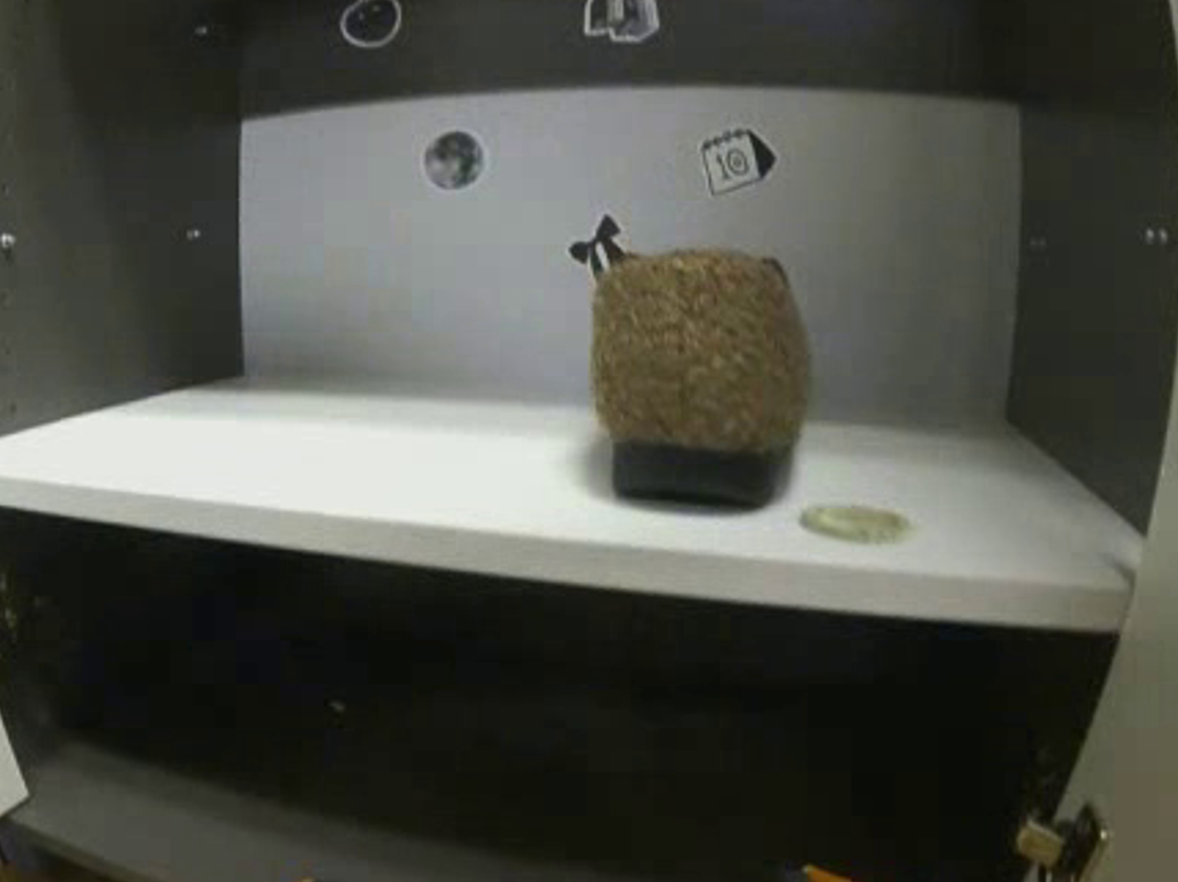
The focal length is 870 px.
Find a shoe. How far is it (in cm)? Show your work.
Location: (701, 372)
Opposite edges: (594, 379), (808, 379)
Size in the image = 808 - 594 = 214 px
True size: about 6.6 cm
Depth = focal length * true size / size in the image = 870 * 6.6 / 214 = 26.8 cm
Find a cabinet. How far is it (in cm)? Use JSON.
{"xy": [545, 501], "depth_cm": 28.3}
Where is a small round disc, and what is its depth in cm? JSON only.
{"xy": [852, 523], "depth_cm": 26.0}
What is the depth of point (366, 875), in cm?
34.9
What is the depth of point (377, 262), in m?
0.530
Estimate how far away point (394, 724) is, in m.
0.480
